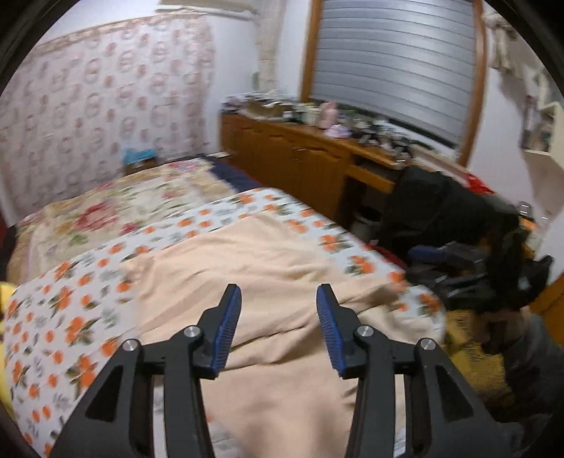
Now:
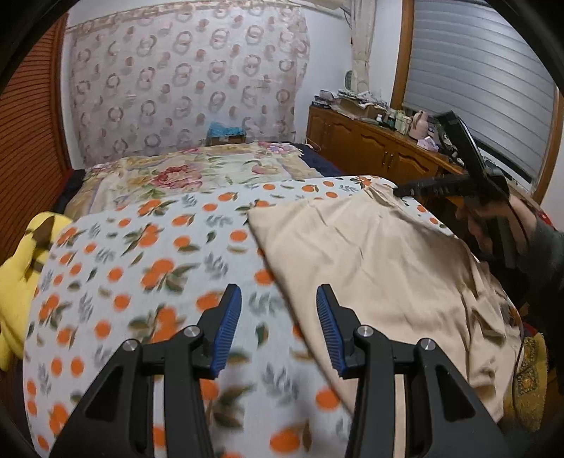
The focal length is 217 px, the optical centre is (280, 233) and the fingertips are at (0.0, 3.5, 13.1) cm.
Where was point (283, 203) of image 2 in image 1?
[160, 245]
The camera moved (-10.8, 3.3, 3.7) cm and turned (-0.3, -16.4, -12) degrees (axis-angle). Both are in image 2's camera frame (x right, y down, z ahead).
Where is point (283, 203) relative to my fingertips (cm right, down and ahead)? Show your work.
Same point in image 1: (160, 245)
Lens distortion: too large to triangulate
Depth ≈ 32.5 cm
Right of the camera = (x - centre x) * depth / focal length = (283 - 280) * 32.5 / 217 = 0.4 cm
Down from the camera = (y - centre y) * depth / focal length = (203 - 233) * 32.5 / 217 = -4.5 cm
From the fingertips = (right, down, depth) - fingertips = (0.4, -4.5, 32.5) - (0.0, 3.5, 13.1) = (0.4, -8.0, 19.4) cm
Between the fingers? no
